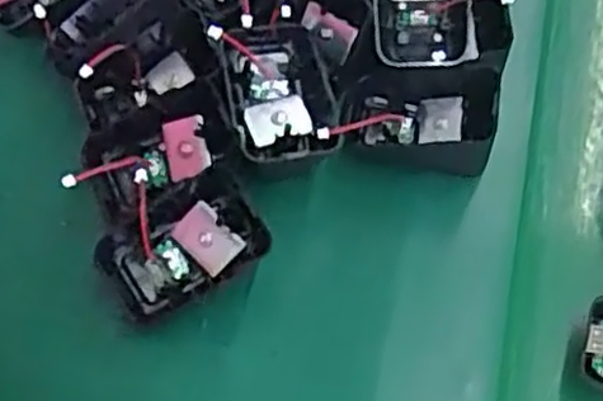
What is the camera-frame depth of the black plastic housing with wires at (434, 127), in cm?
38.9
